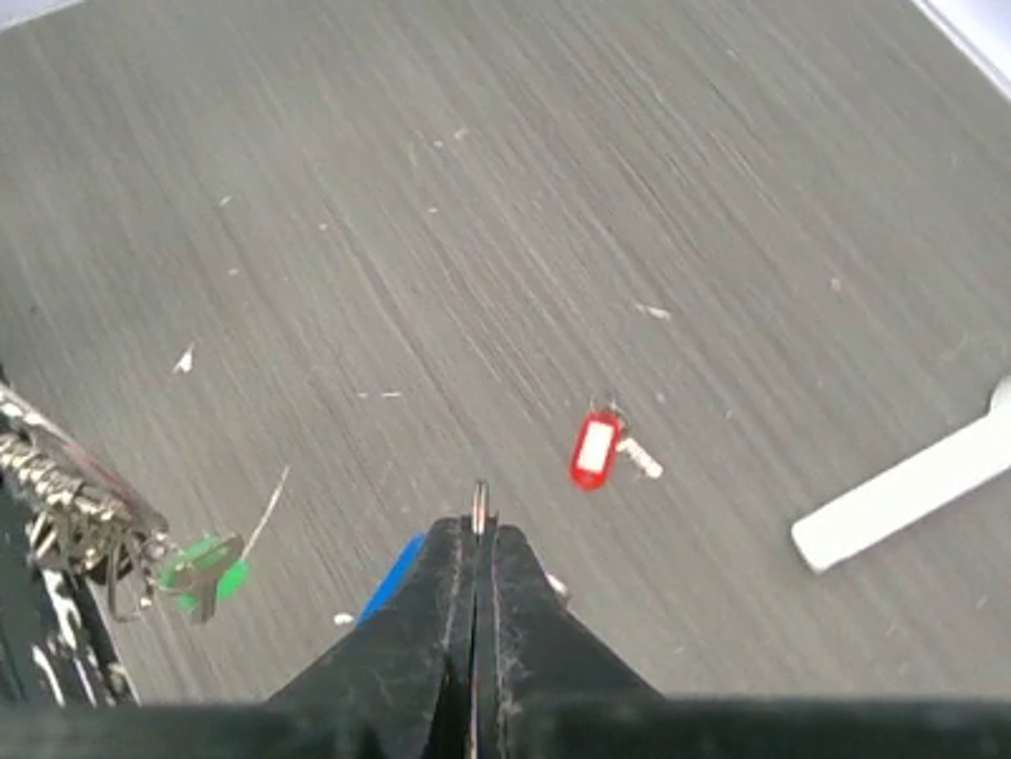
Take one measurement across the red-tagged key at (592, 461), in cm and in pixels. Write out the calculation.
True size: about 5.1 cm
Opposite edges: (585, 490), (605, 410)
Size in the image = sqrt((605 - 585)^2 + (490 - 410)^2) = 82 px
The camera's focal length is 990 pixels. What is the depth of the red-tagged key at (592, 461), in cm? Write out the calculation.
Depth = focal length * true size / size in the image = 990 * 5.1 / 82 = 61.6 cm
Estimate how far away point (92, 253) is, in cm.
63.9
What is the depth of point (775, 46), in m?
0.730
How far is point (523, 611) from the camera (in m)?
0.104
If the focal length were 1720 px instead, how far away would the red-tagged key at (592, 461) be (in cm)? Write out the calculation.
Depth = focal length * true size / size in the image = 1720 * 5.1 / 82 = 107.0 cm
